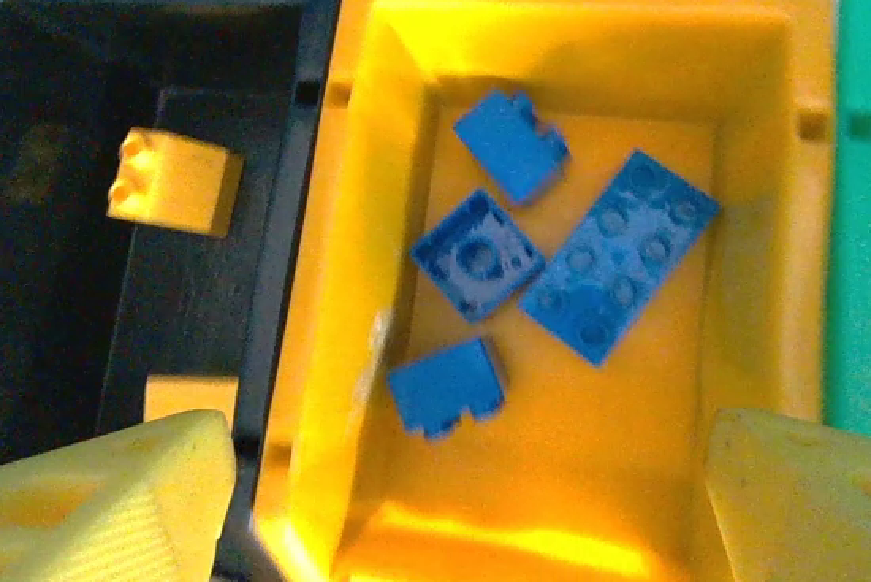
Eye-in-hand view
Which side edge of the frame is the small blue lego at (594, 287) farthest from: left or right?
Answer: Left
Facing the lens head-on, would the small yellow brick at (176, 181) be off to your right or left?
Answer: Right
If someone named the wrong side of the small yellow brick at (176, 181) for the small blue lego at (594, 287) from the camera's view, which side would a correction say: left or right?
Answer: Right
